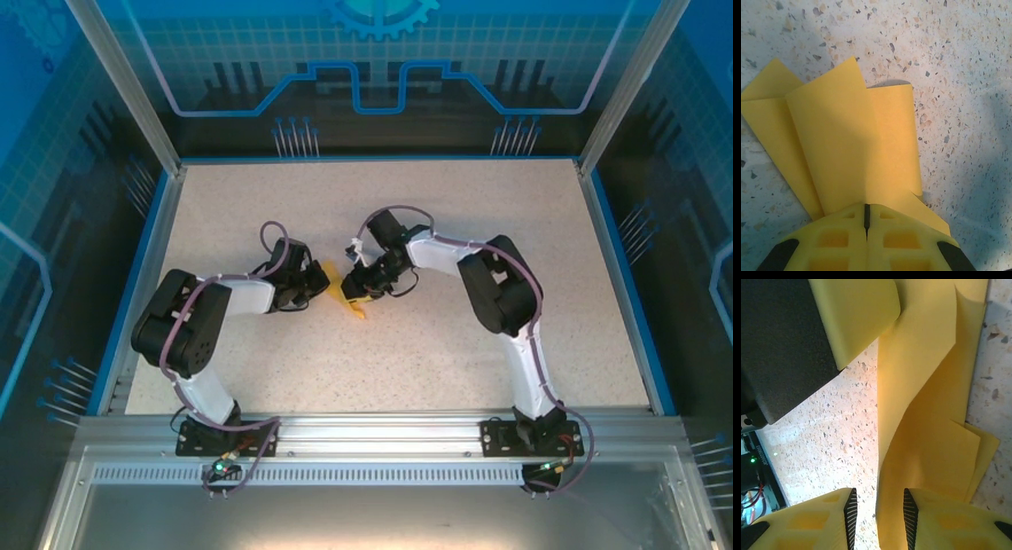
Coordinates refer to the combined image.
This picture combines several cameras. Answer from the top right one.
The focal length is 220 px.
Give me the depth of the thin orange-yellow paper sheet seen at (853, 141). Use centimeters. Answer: 8.5
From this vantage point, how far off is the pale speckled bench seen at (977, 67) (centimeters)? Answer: 14.2
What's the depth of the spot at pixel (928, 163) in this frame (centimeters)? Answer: 12.0
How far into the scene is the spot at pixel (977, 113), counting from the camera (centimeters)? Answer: 14.6
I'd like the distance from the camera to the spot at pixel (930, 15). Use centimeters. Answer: 11.2
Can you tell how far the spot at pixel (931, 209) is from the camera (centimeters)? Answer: 12.5
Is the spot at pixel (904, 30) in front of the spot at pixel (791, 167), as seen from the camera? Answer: no
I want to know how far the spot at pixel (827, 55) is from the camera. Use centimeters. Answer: 8.1
